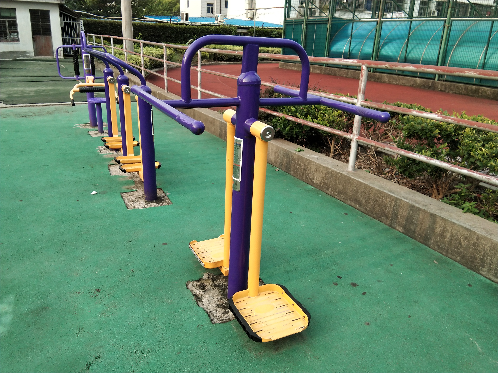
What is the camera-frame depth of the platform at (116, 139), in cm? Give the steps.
Edge pixels: (101, 139), (135, 138)
Actual span across the line of sight ~ 41.7 cm
Apparent span = sqrt((135 - 101)**2 + (139 - 138)**2) = 34 px
Focal length ~ 450 px
Depth = focal length * actual span / apparent span = 450 * 41.7 / 34 = 551.9 cm
